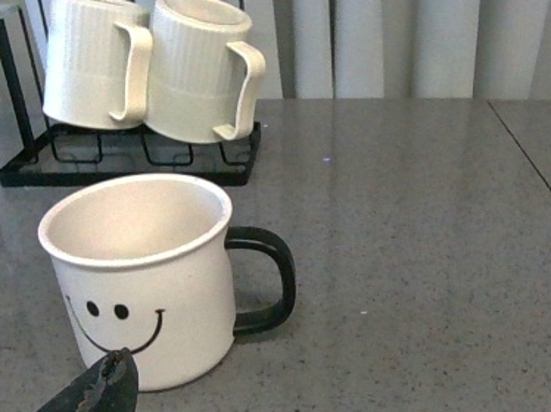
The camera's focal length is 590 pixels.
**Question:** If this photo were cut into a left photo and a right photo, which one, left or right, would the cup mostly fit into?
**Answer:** Left

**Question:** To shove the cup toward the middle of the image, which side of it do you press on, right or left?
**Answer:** Left

